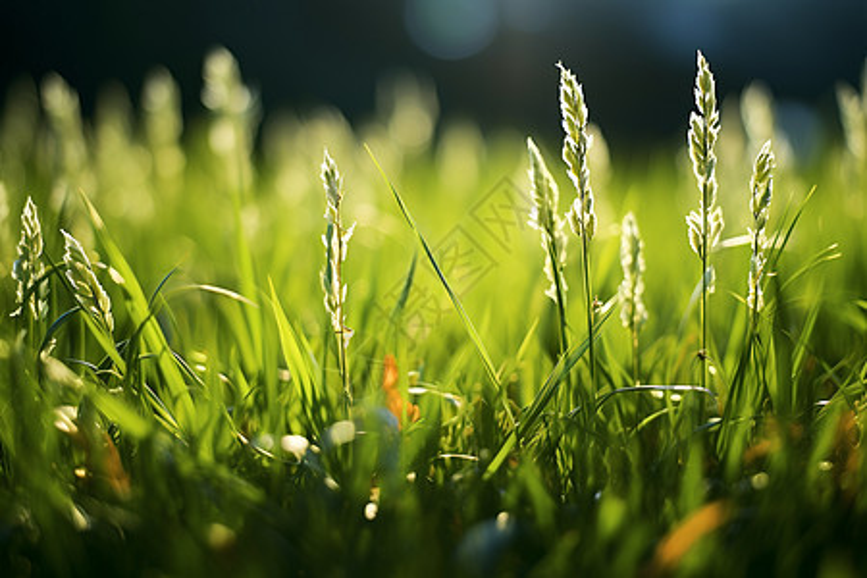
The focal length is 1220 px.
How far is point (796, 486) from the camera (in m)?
0.317
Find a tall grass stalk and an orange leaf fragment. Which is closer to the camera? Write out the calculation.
Tall grass stalk: at (706, 183), depth ≈ 34.7 cm
Orange leaf fragment: at (395, 394), depth ≈ 39.3 cm
Comparison: 34.7 < 39.3
Closer: tall grass stalk
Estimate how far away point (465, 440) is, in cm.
38.4
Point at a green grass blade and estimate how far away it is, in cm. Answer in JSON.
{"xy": [444, 282], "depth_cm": 35.4}
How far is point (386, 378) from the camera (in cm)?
39.7
